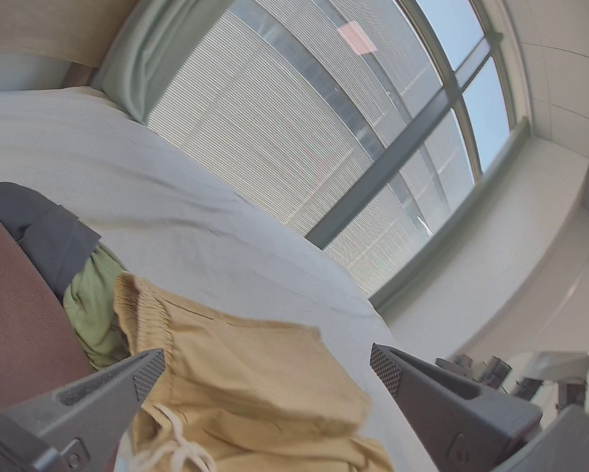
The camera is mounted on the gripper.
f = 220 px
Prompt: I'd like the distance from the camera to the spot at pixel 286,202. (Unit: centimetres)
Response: 143.3 centimetres from the camera.

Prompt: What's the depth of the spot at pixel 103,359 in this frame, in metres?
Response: Roughly 0.139 metres.

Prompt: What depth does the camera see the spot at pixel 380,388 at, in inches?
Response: About 21.0 inches from the camera.

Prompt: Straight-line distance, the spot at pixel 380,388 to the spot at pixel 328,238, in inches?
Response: My estimate is 43.0 inches.

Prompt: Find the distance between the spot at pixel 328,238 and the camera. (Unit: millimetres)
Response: Estimated at 1547 millimetres.

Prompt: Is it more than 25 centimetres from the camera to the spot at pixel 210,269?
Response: yes

